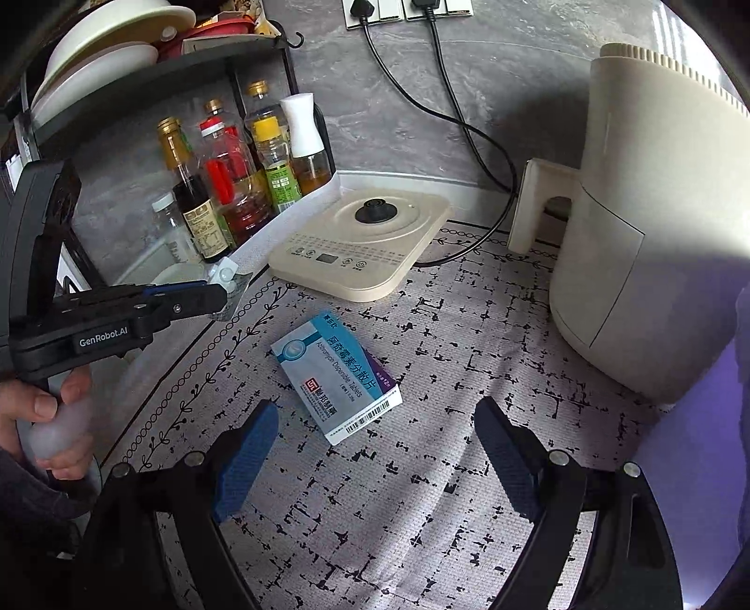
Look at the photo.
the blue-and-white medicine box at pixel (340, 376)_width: 0.063 m
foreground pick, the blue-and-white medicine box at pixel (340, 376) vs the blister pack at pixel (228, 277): The blister pack
